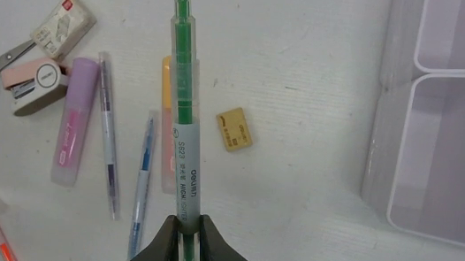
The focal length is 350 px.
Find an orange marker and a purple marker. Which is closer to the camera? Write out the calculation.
Orange marker: pixel (3, 247), depth ≈ 35.2 cm
Purple marker: pixel (80, 95), depth ≈ 30.6 cm
Depths: 30.6 < 35.2
Closer to the camera: purple marker
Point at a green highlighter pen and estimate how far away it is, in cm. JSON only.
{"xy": [184, 66], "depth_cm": 11.2}
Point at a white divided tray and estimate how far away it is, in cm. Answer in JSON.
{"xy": [416, 177], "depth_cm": 26.8}
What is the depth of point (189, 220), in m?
0.135
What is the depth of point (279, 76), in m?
0.286
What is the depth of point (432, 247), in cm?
27.3
